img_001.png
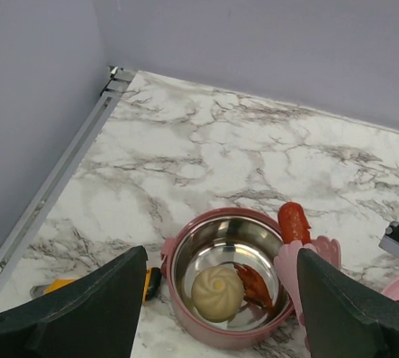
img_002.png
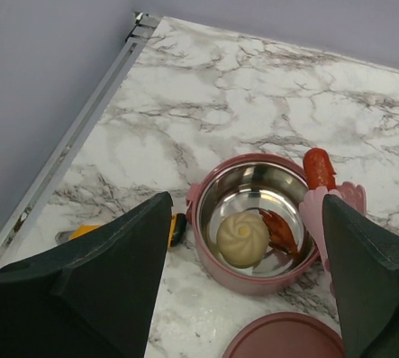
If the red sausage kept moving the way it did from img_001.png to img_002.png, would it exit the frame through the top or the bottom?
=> The top.
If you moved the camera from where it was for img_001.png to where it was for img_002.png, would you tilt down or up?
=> Down.
